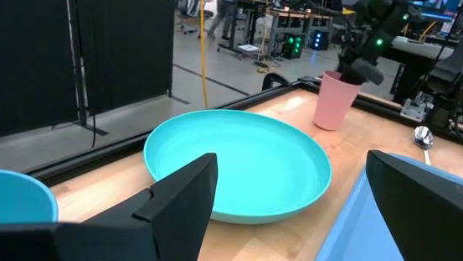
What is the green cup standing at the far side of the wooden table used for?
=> The cup at the far side of the table is pink, not green, and its use isn't clear from the photo.
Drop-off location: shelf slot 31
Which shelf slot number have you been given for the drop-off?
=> Slot 31
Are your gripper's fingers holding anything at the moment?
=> No, nothing.
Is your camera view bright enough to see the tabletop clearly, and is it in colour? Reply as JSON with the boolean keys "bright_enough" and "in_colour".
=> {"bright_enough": true, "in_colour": true}
Need the vertical delta between the gripper's pointing axis and the plate seen at x=239, y=160 in end-effector coordinates. A rough figure will do. Don't use digits.
=> Down by fifteen centimetres.
